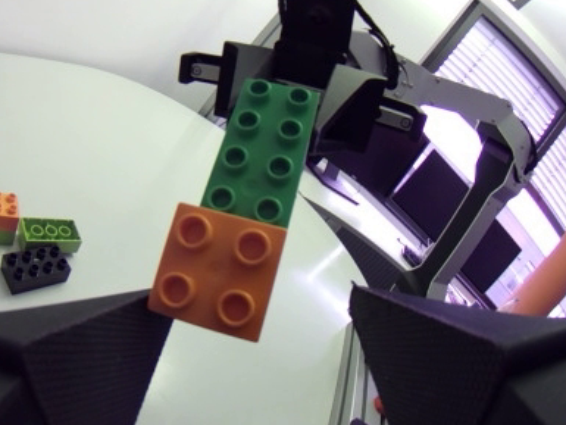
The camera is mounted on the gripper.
Depth reading at the orange brick at <216, 269>, in cm? Reply in plain English.
The depth is 8.6 cm.
Depth reading at the surface at <332, 46>, in cm? Reply in plain English.
The depth is 19.7 cm.
Depth reading at the surface at <340, 187>, in cm? Reply in plain English.
The depth is 169.8 cm.
Depth reading at the surface at <541, 230>, in cm? Reply in plain English.
The depth is 217.1 cm.
Depth reading at the surface at <15, 49>, in cm? Reply in plain English.
The depth is 48.8 cm.
Depth reading at the surface at <435, 115>, in cm? Reply in plain English.
The depth is 226.8 cm.
How far from the camera would you say the surface at <543, 159> is, in cm? Reply in plain English.
It's roughly 203.1 cm from the lens.
From the camera, how far is the surface at <272, 363>, in cm? Reply in plain English.
That's 38.3 cm.
